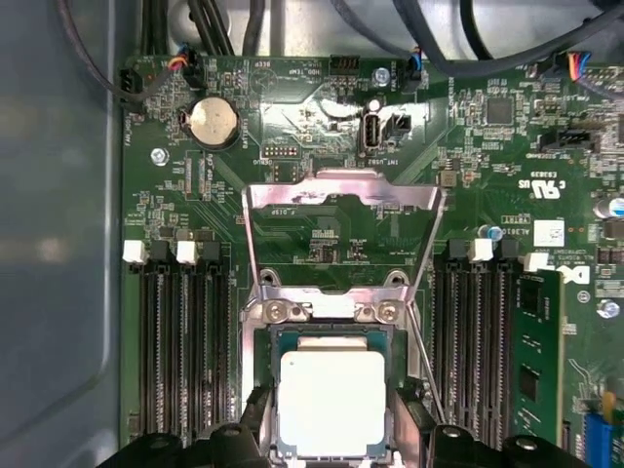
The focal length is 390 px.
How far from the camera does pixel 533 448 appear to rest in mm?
95

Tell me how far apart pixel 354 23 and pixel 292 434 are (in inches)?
6.04

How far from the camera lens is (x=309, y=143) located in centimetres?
16.6

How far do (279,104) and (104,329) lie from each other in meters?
0.119

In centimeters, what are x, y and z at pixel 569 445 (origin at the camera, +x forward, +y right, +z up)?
(16.5, 11.2, -8.9)

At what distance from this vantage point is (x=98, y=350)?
154 mm

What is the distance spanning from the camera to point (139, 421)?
0.538 feet

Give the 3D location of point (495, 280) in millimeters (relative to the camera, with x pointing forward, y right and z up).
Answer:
(162, 78, -17)

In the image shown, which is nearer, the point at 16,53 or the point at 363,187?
the point at 16,53

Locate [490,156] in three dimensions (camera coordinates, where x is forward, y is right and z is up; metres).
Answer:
(0.167, 0.078, 0.036)

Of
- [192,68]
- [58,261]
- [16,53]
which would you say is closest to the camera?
[16,53]

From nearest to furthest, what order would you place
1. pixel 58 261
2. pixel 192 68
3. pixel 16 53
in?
pixel 16 53 < pixel 58 261 < pixel 192 68

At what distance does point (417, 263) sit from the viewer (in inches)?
6.53

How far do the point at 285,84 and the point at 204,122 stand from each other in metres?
0.038

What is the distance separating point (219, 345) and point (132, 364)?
0.126 feet

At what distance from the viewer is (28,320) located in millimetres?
114

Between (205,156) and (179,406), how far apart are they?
0.107 m

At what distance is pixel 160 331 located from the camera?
16.3cm

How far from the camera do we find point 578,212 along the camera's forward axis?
0.550ft

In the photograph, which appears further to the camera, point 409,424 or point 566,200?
point 566,200

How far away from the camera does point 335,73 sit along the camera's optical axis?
165 millimetres

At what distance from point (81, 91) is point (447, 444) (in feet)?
0.538

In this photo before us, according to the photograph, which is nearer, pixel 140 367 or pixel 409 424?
pixel 409 424
